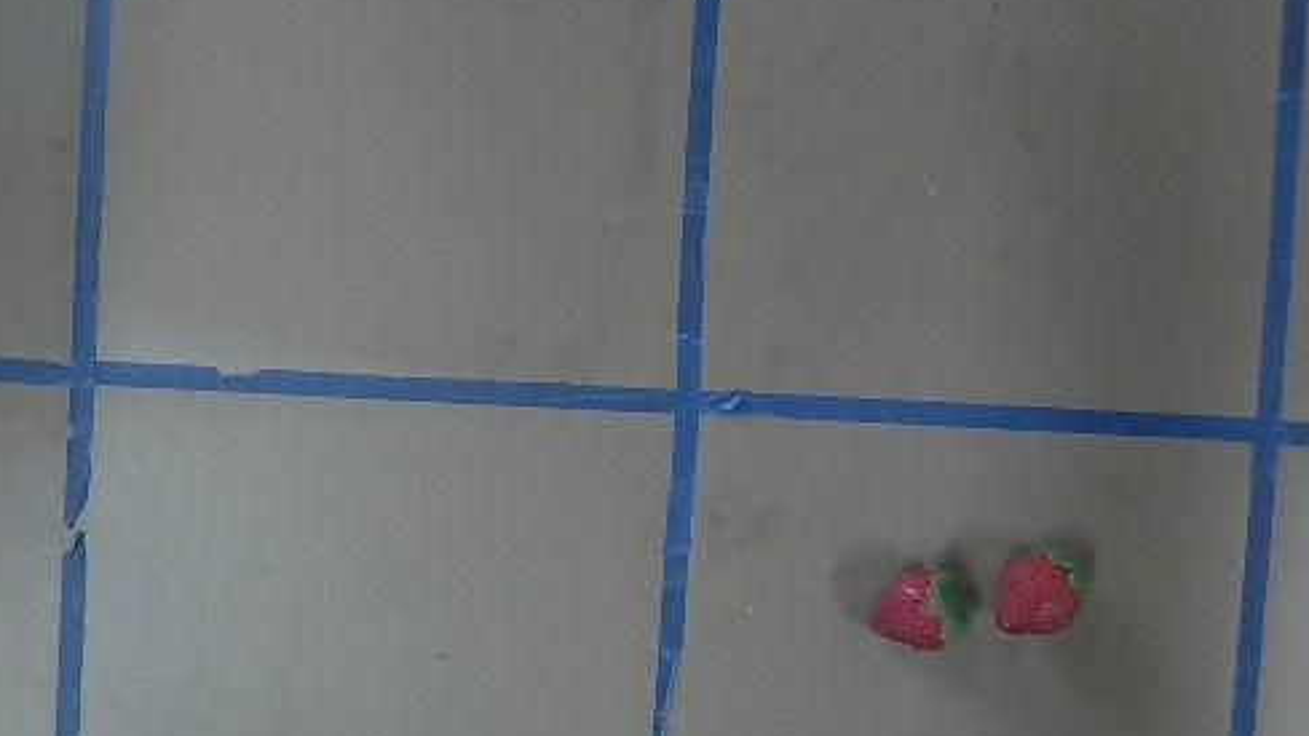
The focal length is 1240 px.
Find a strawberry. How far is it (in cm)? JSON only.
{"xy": [922, 611], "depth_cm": 47.3}
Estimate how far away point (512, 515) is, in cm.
49.8
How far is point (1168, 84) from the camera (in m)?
0.491
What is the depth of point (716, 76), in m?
0.491
